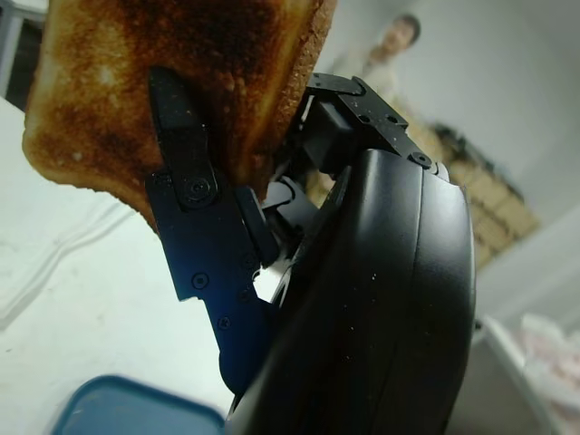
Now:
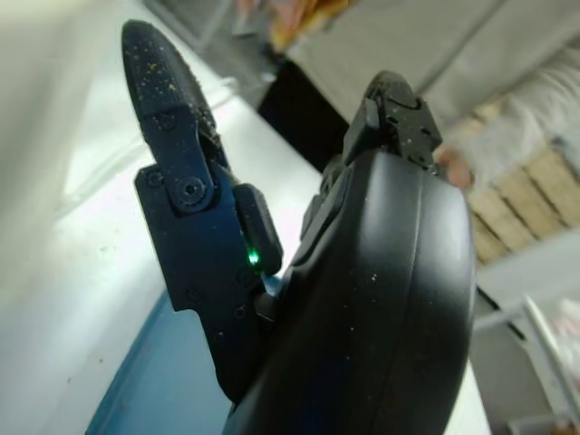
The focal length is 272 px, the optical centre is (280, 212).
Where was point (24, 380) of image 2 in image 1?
out of view
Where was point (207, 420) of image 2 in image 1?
out of view
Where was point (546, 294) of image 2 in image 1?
[518, 305]
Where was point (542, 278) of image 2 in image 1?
[510, 290]
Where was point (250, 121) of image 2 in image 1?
hidden
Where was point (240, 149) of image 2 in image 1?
[154, 257]
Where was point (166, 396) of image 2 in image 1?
out of view
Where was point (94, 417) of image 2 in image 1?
out of view
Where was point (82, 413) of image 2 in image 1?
out of view
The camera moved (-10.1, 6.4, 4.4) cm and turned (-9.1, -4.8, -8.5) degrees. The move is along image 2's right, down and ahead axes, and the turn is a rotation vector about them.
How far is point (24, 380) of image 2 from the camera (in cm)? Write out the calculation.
In image 1: out of view, so can't triangulate
Estimated depth ~ 13.1 cm
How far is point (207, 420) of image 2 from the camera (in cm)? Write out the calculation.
In image 1: out of view, so can't triangulate
Estimated depth ~ 17.1 cm
